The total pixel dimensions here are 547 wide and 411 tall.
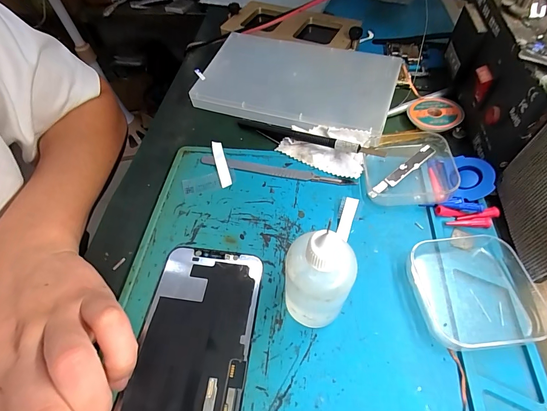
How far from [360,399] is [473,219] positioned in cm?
14.1

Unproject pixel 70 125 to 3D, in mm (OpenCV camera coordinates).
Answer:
(-193, -76, 291)

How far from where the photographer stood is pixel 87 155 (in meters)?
0.287

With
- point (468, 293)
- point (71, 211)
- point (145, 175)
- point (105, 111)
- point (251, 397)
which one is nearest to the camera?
point (251, 397)

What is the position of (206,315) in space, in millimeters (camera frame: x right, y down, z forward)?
(-42, 68, 200)

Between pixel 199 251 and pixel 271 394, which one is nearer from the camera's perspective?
pixel 271 394

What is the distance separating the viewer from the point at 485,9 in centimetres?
24.8

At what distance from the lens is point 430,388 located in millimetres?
176

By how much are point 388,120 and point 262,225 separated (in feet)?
0.526

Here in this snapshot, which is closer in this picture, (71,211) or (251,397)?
(251,397)

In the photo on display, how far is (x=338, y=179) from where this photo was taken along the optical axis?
25.4cm

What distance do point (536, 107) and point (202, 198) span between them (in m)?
0.227

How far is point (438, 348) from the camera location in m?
0.186

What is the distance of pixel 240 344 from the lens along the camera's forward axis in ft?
0.623

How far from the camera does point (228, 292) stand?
0.207m

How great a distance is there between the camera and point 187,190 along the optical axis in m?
0.256

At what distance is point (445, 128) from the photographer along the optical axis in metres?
0.272

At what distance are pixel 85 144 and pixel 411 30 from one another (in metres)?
0.368

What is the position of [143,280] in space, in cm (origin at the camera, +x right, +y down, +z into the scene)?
(-8.9, 5.1, 21.5)

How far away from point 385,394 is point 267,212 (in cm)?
13.3

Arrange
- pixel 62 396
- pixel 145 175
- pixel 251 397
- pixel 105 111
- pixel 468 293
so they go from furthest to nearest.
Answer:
pixel 105 111 > pixel 145 175 > pixel 468 293 > pixel 251 397 > pixel 62 396

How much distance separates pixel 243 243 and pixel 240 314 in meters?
0.049

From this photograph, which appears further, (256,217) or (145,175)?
(145,175)
